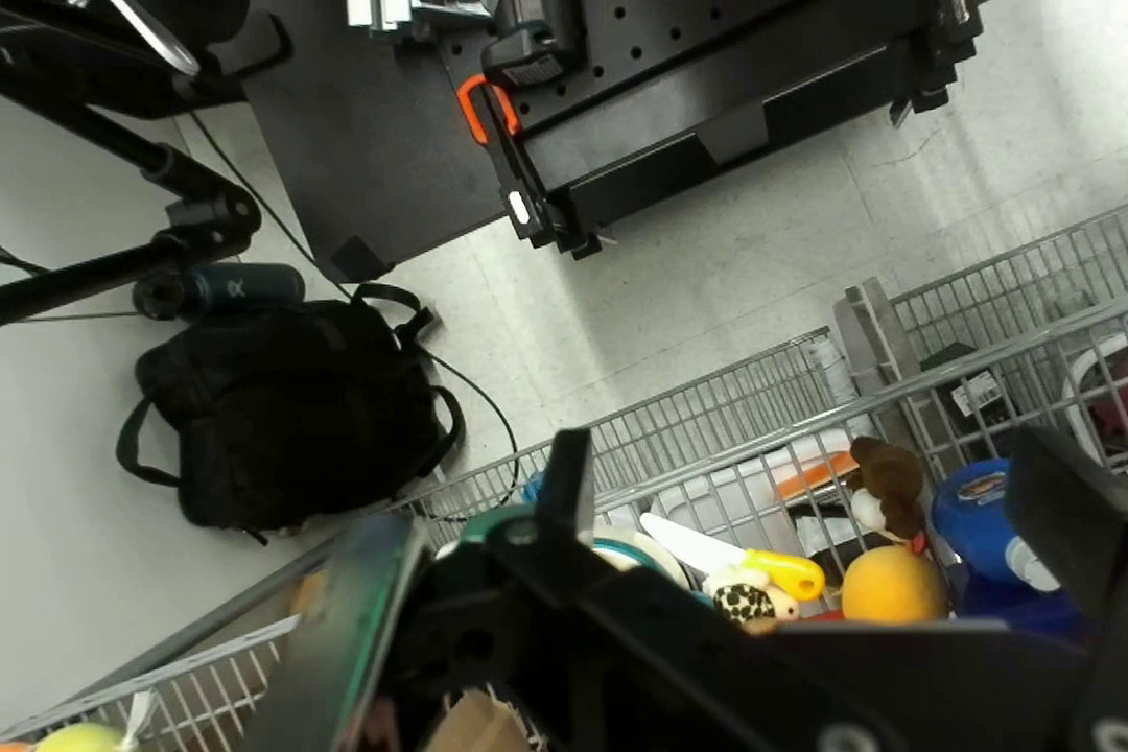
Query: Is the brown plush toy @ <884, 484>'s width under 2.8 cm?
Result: No
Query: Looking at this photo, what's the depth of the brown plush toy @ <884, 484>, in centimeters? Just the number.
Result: 47.1
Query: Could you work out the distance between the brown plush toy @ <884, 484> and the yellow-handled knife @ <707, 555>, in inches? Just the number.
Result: 5.1
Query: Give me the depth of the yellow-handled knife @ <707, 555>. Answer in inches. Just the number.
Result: 20.5
